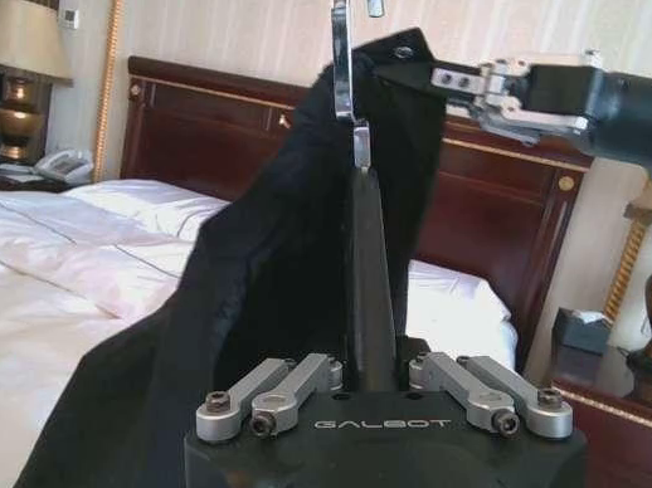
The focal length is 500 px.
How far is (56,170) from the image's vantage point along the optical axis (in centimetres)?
221.6

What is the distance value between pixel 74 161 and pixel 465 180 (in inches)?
68.41

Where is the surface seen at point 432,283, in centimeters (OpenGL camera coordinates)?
(32.1, -11.9, -148.6)

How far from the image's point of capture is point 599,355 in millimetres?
1421

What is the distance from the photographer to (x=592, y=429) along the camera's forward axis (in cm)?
117.7

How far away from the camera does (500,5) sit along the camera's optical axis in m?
1.66

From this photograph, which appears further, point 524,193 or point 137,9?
point 137,9

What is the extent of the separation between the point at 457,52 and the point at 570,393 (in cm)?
119.0

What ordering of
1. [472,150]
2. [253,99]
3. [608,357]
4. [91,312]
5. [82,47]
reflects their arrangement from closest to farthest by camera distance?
[91,312] < [608,357] < [472,150] < [253,99] < [82,47]

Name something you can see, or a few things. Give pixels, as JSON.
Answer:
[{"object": "hook", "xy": [341, 38]}, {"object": "dark fabric", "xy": [277, 292]}]

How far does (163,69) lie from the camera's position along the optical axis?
85.01 inches

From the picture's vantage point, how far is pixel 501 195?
168.0cm

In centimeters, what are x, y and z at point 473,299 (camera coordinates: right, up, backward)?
(42.5, -16.0, -141.2)

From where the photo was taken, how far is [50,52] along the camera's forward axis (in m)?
2.23

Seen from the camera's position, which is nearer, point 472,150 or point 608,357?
point 608,357

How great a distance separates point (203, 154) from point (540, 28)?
4.597ft

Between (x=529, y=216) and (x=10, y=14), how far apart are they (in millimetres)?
2294

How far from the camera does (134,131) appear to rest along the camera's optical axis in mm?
2274
